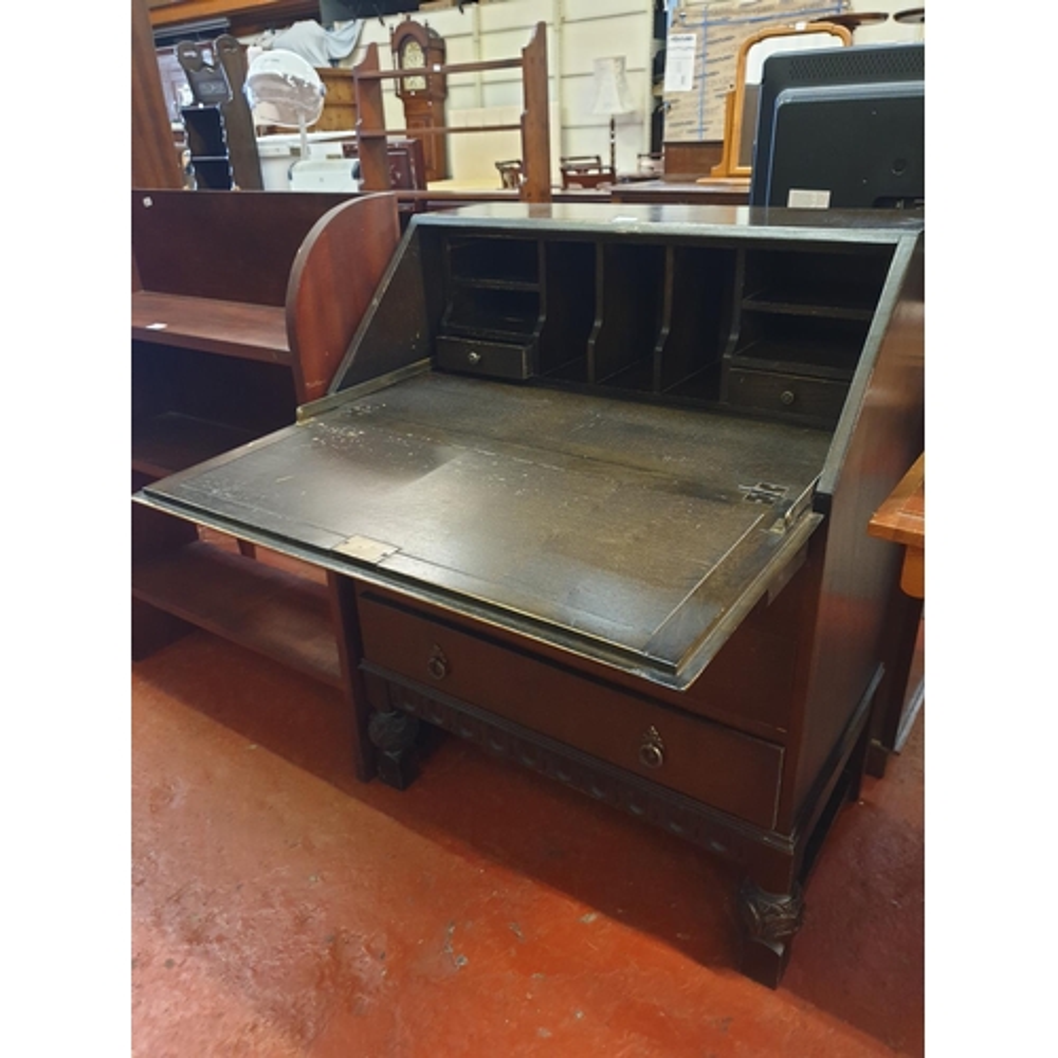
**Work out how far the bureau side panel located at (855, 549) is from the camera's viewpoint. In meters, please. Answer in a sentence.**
In this image, the depth of the bureau side panel located at (855, 549) is roughly 1.405 m.

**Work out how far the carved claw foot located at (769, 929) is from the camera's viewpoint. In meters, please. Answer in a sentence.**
In this image, the depth of the carved claw foot located at (769, 929) is roughly 1.477 m.

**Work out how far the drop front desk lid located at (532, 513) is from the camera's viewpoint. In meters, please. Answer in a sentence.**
In this image, the depth of the drop front desk lid located at (532, 513) is roughly 1.300 m.

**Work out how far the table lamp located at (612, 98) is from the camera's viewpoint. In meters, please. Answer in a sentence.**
In this image, the depth of the table lamp located at (612, 98) is roughly 4.846 m.

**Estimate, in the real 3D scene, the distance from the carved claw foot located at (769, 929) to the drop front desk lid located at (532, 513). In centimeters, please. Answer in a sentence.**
Taking depth into account, the carved claw foot located at (769, 929) and the drop front desk lid located at (532, 513) are 63.1 cm apart.

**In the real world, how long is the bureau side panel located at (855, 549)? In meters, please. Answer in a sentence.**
Along its longest axis, the bureau side panel located at (855, 549) measures 0.715 m.

